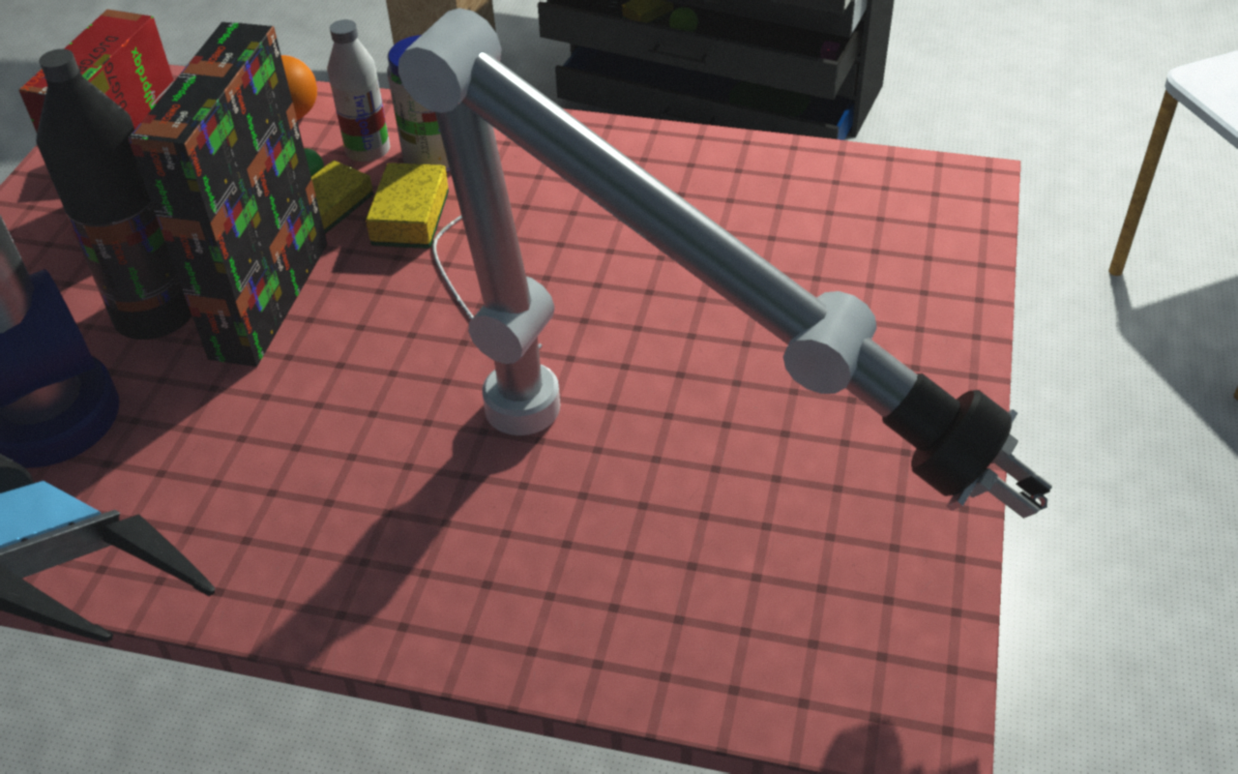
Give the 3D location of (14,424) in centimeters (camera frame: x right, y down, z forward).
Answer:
(-57.5, 3.5, 125.4)

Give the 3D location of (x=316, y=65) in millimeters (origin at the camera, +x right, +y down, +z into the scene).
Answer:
(-755, -804, 3292)

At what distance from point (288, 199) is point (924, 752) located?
0.824m

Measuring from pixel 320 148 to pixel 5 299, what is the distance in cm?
51.9

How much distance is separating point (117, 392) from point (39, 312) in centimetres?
14.6

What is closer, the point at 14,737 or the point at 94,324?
the point at 94,324

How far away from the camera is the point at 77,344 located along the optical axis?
1212mm

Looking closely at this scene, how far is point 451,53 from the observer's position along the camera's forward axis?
3.248ft

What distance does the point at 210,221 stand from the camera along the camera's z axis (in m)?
1.210

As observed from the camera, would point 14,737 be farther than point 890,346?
Yes

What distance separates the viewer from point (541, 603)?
1137 millimetres

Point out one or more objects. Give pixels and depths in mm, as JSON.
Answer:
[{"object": "bottle", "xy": [107, 202], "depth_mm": 1254}]

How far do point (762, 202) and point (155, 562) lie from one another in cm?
88.1

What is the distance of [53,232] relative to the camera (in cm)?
150.9

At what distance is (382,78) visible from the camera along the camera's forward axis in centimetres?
324.1

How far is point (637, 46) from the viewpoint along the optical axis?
286.7 cm

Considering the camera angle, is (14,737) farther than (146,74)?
Yes

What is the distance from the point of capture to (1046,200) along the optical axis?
2.837m
